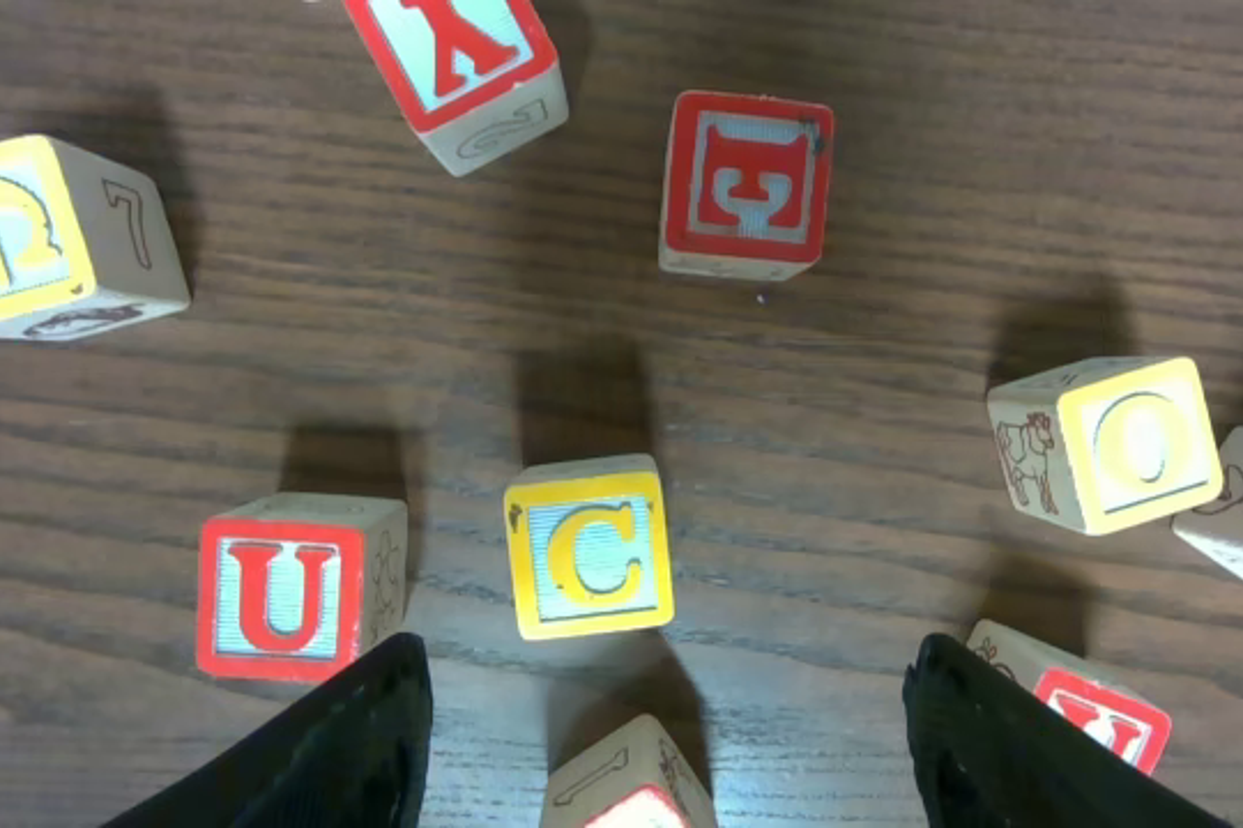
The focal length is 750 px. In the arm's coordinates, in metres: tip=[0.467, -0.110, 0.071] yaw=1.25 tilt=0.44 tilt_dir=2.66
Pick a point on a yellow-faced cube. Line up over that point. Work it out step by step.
Yellow-faced cube: at (583, 507)
Spot straight below the gripper: (639, 587)
Gap right in the image: about -0.010 m
Gap up in the image: about 0.016 m
Image right, in the arm's axes = (cos(yaw), sin(yaw)) = (cos(1.25), sin(1.25)) = (0.315, 0.949)
Image up, in the arm's axes = (-sin(yaw), cos(yaw)) = (-0.949, 0.315)
Move = gap right * image right + gap up * image up = -0.010 * (0.315, 0.949) + 0.016 * (-0.949, 0.315) = (-0.018, -0.004) m
New position = tip + move = (0.467, -0.110) + (-0.018, -0.004) = (0.449, -0.114) m
Distance to move = sqrt((-0.018)^2 + (-0.004)^2) = 0.018 m
Lined up before the move (within 0.02 m)? 0.018 < 0.02, so yes
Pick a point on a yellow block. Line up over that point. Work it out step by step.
Yellow block: at (5, 256)
Spot straight below the gripper: (639, 587)
Gap right in the image: about -0.114 m
Gap up in the image: about 0.059 m
Image right, in the arm's axes = (cos(yaw), sin(yaw)) = (cos(1.25), sin(1.25)) = (0.315, 0.949)
Image up, in the arm's axes = (-sin(yaw), cos(yaw)) = (-0.949, 0.315)
Move = gap right * image right + gap up * image up = -0.114 * (0.315, 0.949) + 0.059 * (-0.949, 0.315) = (-0.092, -0.090) m
New position = tip + move = (0.467, -0.110) + (-0.092, -0.090) = (0.375, -0.200) m
Distance to move = sqrt((-0.092)^2 + (-0.090)^2) = 0.129 m
Lined up before the move (within 0.02 m)? 0.129 >= 0.02, so no
